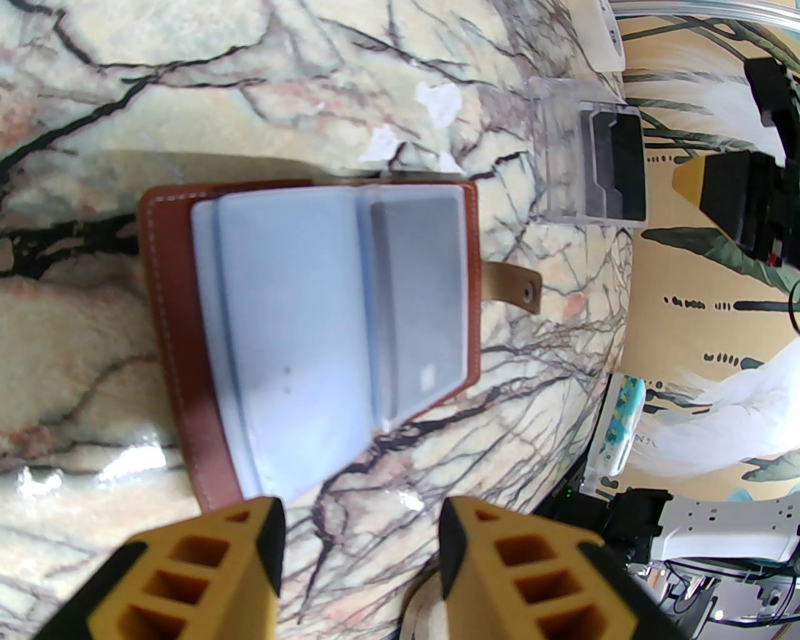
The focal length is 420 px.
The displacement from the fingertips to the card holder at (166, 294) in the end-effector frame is 4.1 centimeters to the left, 4.3 centimeters up and 2.4 centimeters forward.
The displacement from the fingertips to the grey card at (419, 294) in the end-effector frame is 3.1 centimeters to the right, 1.2 centimeters up and 8.7 centimeters forward.
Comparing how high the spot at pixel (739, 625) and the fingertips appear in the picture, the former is lower.
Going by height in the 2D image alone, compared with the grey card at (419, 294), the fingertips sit lower.
